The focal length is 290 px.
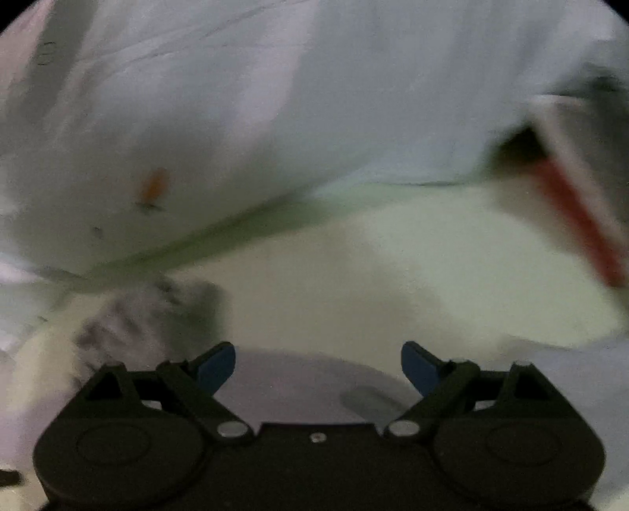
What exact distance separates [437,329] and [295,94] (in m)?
0.254

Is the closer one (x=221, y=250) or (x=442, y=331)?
(x=442, y=331)

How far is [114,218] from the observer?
0.306m

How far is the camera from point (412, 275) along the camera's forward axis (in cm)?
28.4

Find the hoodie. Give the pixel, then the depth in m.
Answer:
[157,311], 0.310 m

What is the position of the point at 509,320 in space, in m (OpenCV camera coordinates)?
(0.165, 0.040, 0.217)

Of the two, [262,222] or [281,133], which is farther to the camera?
[262,222]

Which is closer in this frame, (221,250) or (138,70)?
(138,70)

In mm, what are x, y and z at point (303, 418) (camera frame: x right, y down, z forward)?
(-13, 113, 214)

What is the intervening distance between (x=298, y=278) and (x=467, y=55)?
0.323m

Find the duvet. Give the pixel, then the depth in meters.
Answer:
[236, 118], 0.256 meters

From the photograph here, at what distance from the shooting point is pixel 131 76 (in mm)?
181

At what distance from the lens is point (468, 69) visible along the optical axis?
241mm

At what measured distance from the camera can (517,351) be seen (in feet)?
0.643

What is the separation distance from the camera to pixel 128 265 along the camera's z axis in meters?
0.396

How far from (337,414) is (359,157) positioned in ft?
0.924

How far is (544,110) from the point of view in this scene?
245mm

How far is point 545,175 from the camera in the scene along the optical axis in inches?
11.20

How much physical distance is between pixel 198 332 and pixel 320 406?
6.13 inches
